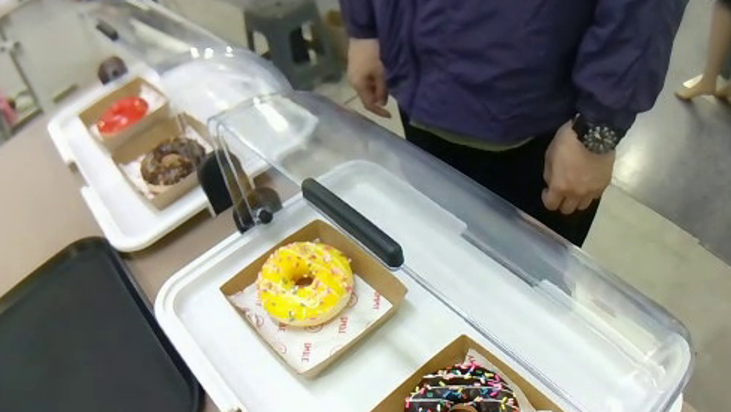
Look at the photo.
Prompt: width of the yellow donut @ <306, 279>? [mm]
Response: 92

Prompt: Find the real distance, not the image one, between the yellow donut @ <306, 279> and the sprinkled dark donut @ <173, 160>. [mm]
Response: 300

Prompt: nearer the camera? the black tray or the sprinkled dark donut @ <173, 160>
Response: black tray

